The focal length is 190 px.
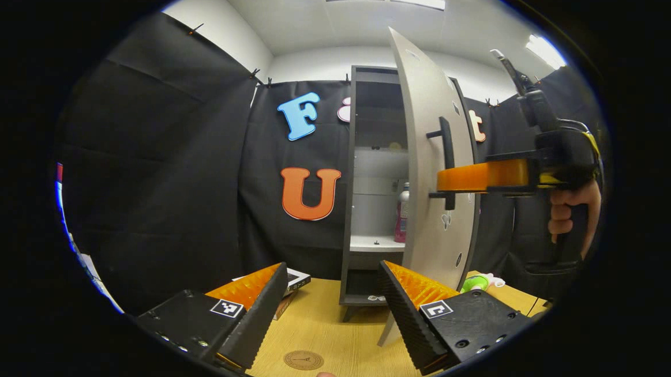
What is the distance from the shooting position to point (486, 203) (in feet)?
2.781

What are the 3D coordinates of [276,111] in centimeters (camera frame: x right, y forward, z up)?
(-37.0, 100.9, 53.7)

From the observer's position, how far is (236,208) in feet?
2.854

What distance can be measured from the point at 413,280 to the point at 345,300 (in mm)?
430

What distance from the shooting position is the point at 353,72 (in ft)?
1.613

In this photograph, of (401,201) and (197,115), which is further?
(197,115)

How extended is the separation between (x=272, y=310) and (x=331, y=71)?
1824 mm

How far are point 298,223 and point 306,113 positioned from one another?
707 millimetres

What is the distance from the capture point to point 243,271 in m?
0.870

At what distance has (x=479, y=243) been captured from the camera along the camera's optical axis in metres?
0.826

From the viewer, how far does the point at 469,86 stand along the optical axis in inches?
44.59

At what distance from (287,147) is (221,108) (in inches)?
17.97

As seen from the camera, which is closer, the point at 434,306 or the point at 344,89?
the point at 434,306

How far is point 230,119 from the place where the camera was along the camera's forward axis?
81.7 cm

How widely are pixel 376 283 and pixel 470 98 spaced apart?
147.2cm

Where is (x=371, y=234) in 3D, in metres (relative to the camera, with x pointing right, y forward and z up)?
(0.126, 0.619, -0.185)

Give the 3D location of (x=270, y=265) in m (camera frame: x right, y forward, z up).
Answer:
(-0.361, 0.897, -0.485)

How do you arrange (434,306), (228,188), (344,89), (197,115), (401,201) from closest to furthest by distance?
1. (434,306)
2. (401,201)
3. (197,115)
4. (228,188)
5. (344,89)

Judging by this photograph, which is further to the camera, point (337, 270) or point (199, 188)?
point (337, 270)

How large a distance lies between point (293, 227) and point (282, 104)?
2.751ft

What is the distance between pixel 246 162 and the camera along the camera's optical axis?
915 millimetres

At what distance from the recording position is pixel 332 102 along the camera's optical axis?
101.4 cm

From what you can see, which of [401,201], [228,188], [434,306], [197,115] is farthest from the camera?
[228,188]
